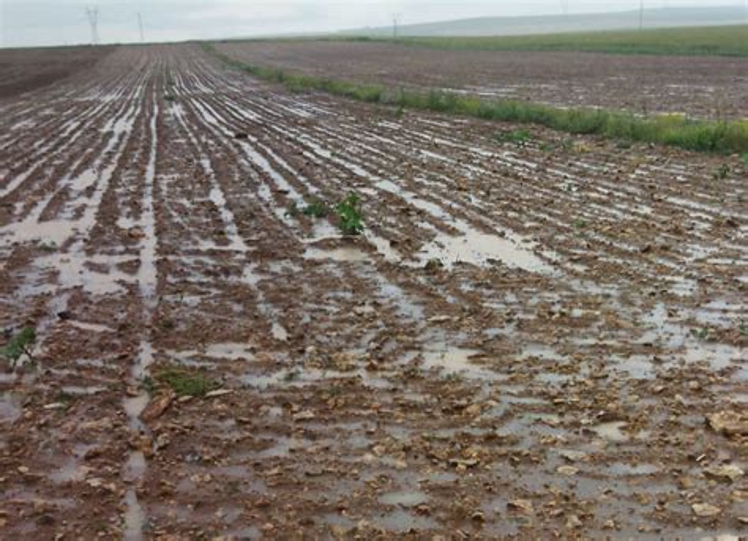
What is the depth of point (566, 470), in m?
4.812
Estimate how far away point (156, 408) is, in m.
5.711
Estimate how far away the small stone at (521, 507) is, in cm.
446.9
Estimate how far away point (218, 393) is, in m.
5.934
